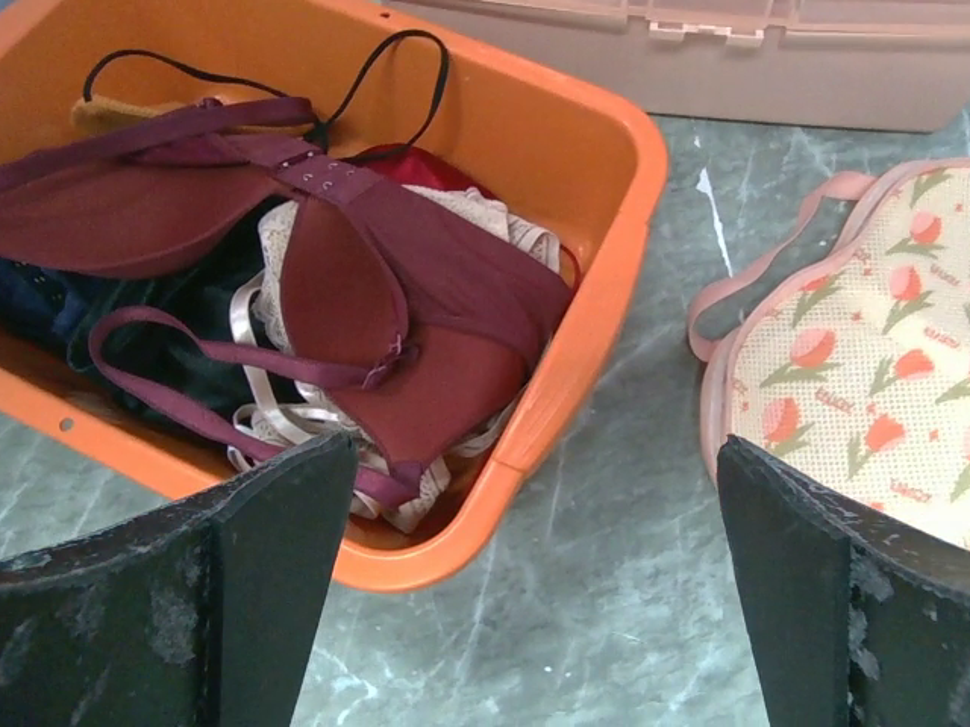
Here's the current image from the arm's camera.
The bag seen at x=913, y=371 lies roughly 0.31 m from the fingertips.
Only counting the approach direction, the pink strap seen at x=844, y=185 is forward of the fingertip plane by 0.31 m.
Relative to the gripper, the pink strap seen at x=844, y=185 is on the right.
